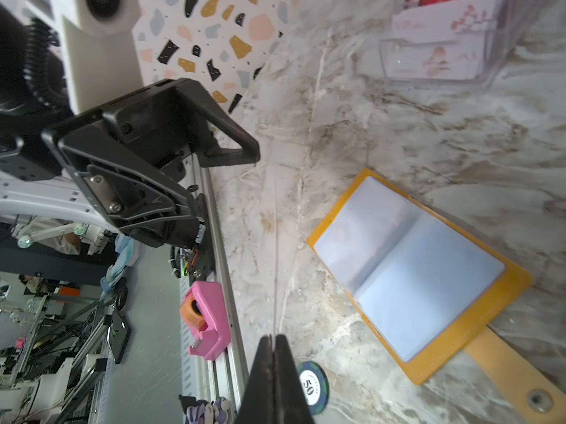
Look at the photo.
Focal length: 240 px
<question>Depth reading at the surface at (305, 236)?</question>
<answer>11.9 inches</answer>
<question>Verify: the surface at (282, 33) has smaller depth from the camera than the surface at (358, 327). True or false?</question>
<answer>false</answer>
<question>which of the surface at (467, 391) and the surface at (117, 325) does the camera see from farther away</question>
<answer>the surface at (117, 325)</answer>
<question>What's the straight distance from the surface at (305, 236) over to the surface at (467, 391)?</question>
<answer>7.3 inches</answer>
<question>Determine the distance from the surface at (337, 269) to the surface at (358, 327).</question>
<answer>2.0 inches</answer>
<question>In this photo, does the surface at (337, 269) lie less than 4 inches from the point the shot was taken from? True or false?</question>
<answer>false</answer>
